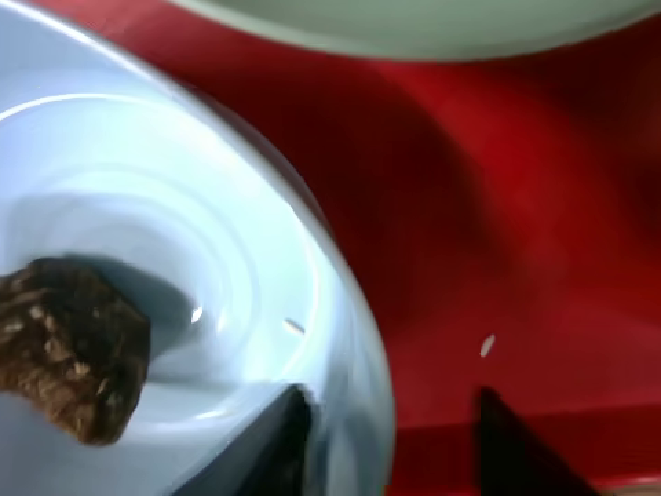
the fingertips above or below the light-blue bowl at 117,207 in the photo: below
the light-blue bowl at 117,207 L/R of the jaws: left
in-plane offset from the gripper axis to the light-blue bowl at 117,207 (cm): left by 6, up by 4
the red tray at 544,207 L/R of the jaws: right
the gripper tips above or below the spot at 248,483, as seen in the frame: above
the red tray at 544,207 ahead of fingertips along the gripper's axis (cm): 3
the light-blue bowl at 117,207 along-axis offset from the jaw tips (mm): 25
